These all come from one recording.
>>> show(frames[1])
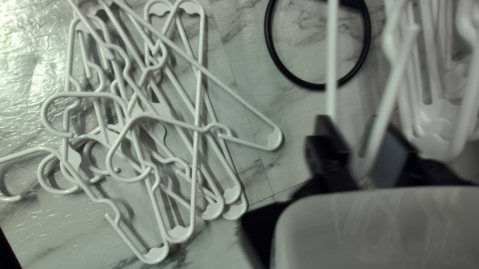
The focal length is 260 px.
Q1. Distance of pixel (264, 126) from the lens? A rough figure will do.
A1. 35 centimeters

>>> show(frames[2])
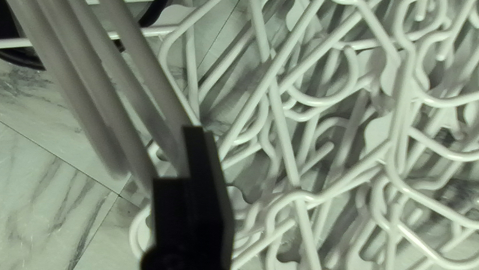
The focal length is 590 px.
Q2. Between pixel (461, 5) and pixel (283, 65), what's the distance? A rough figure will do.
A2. 12 centimeters

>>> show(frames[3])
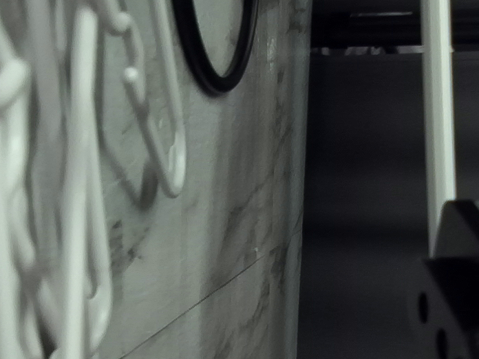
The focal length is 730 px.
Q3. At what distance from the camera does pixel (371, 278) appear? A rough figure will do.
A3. 85 centimeters

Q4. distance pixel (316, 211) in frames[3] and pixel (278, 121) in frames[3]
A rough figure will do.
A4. 31 centimeters

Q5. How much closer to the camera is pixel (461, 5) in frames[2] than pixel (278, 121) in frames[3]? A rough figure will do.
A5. 15 centimeters

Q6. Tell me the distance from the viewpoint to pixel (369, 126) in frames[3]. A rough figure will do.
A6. 84 centimeters

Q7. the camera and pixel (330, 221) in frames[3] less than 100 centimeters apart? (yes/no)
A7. yes

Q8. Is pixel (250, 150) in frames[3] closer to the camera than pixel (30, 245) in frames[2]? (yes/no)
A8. no

